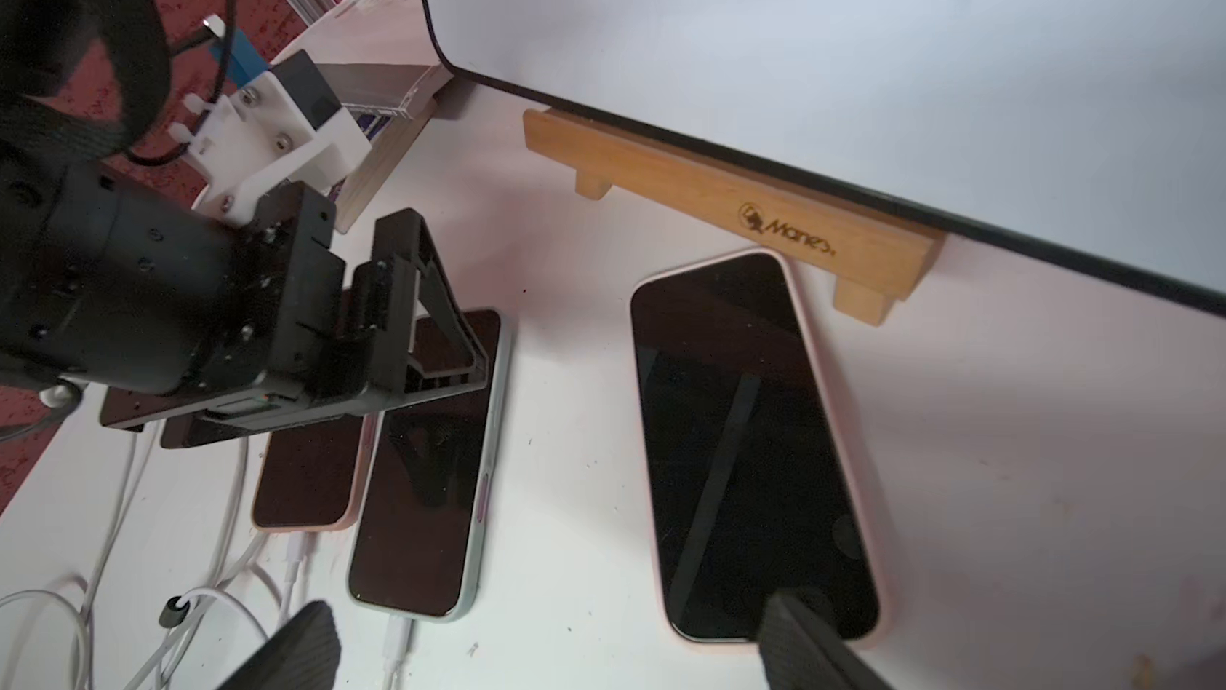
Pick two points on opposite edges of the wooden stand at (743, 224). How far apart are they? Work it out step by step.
Physical size ~ 14.5 cm
Edge pixels: (572, 168), (917, 282)
Size in the image = sqrt((917 - 572)**2 + (282 - 168)**2) = 363 px
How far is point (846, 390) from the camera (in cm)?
19.6
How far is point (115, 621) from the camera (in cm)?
32.6
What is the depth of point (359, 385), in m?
0.151
